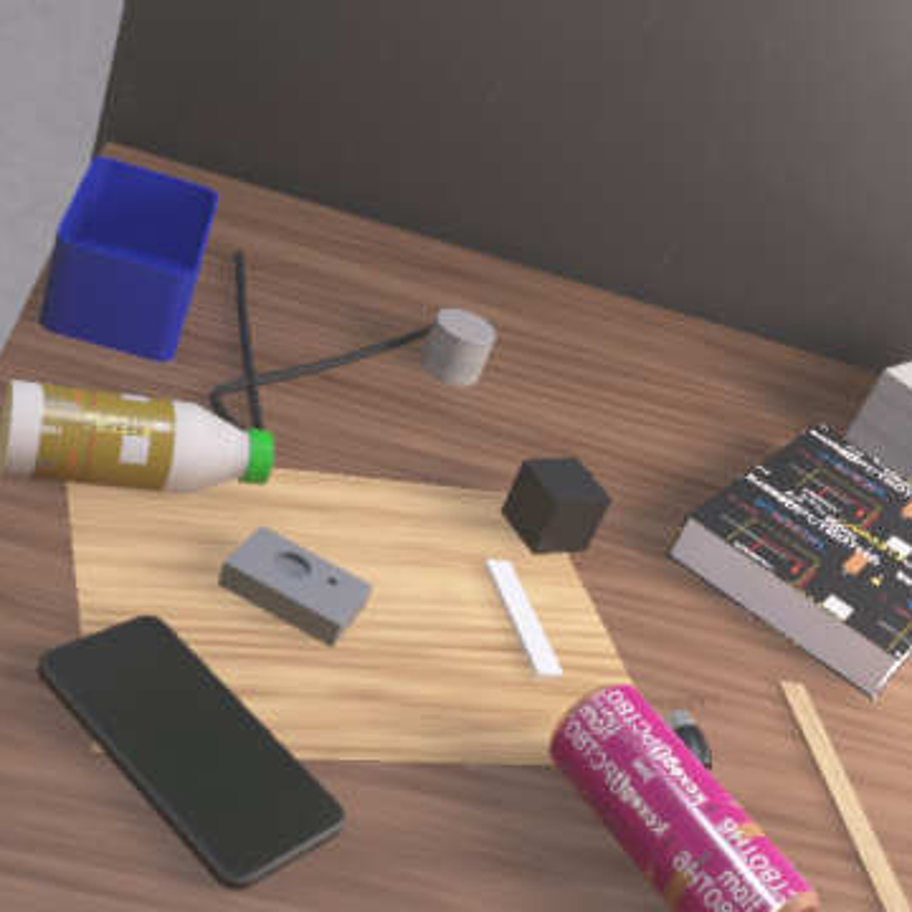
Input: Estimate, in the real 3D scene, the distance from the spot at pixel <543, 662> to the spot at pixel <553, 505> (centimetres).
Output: 11 centimetres
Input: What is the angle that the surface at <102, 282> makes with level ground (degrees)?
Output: 90°
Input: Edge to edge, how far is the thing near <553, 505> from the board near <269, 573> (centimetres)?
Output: 13 centimetres
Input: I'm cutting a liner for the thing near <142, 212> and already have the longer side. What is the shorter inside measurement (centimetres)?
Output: 8 centimetres
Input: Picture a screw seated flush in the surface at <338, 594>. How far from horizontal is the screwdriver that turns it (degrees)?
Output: 89°
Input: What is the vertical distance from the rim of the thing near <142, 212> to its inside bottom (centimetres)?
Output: 6 centimetres
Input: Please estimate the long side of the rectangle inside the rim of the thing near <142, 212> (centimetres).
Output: 13 centimetres
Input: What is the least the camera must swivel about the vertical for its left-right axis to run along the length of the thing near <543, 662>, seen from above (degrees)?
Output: 72°
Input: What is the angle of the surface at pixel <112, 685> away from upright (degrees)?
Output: 90°
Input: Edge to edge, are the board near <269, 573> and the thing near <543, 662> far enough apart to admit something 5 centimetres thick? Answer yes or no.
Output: yes
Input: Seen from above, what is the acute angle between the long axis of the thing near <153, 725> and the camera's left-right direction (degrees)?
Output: 42°
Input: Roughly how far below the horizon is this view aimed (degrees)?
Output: 31°
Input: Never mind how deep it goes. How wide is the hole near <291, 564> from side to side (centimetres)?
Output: 2 centimetres
